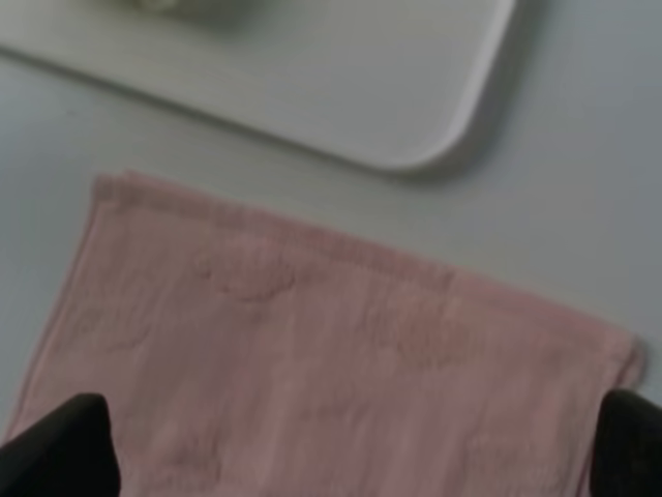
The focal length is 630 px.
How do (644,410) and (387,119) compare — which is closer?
(644,410)

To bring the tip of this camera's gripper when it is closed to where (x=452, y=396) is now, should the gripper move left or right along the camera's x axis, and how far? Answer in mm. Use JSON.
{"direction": "right", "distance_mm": 47}

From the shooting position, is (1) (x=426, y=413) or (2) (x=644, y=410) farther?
(1) (x=426, y=413)

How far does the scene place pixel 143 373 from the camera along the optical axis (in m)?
0.277

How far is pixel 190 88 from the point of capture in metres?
0.291

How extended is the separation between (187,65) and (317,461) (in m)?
0.186

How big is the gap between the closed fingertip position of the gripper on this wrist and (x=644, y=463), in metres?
0.051

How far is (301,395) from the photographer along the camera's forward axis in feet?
0.881

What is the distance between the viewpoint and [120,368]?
278 mm

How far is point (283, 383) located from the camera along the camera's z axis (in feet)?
0.886

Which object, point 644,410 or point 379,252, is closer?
point 644,410

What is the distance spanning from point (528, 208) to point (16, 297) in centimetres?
23.1

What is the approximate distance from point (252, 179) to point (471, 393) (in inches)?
5.19

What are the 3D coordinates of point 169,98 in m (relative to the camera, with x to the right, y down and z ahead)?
(-0.076, -0.070, 0.292)

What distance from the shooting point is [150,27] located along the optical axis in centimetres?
29.5

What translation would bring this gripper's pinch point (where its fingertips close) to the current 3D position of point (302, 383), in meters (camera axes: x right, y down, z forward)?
(-0.016, 0.027, 0.149)

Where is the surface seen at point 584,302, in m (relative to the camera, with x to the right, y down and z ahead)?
(0.104, 0.022, 0.264)

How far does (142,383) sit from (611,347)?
0.199m

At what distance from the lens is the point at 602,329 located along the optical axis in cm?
26.1

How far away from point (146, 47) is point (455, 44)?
0.142 metres

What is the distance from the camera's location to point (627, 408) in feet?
0.348

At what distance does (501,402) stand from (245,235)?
5.12 inches

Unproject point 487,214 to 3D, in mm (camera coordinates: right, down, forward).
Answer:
(66, -15, 272)

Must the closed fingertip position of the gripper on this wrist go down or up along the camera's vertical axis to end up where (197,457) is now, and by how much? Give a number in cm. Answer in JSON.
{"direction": "down", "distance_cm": 5.8}

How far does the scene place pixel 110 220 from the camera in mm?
289
